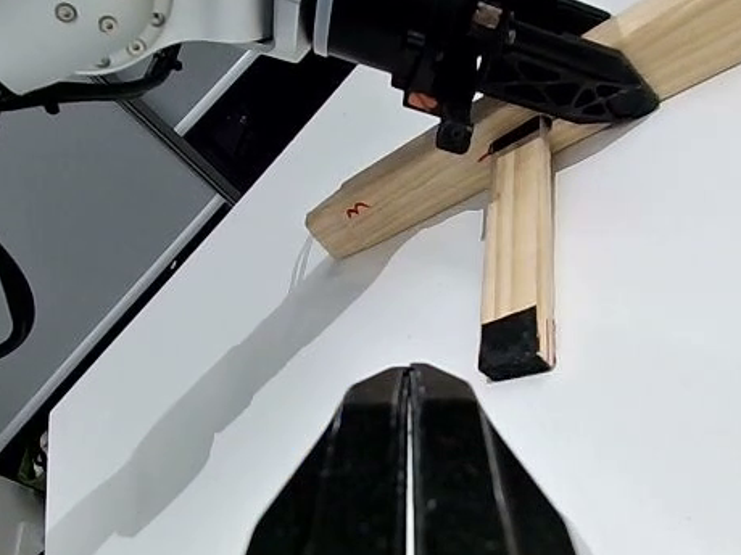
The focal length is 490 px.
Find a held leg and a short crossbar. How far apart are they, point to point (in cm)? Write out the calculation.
Held leg: at (683, 23), depth ≈ 19.2 cm
Short crossbar: at (516, 246), depth ≈ 20.3 cm
Gap in the image plane ≈ 10.7 cm
Depth gap = 20.3 − 19.2 = 1.1 cm
Total distance = √(gap in the image plane² + depth gap²) = √(10.7² + 1.1²) = 10.8 cm
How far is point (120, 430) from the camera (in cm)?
38.5
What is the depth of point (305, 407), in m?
0.26
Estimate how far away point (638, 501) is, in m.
0.13
